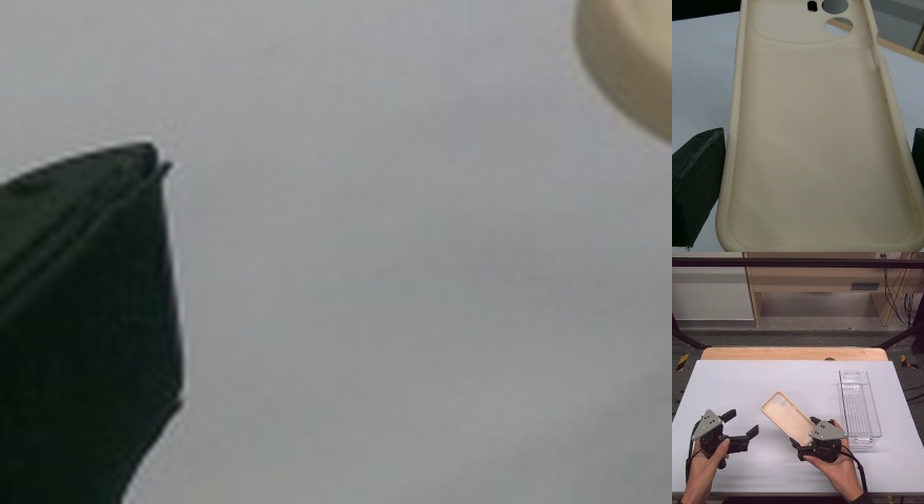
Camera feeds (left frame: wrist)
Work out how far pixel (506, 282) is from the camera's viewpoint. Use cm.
~29.0 centimetres
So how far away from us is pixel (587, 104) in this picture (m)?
~0.355 metres
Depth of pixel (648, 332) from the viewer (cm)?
~27.7 centimetres
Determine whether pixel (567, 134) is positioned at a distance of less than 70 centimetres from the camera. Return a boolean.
true
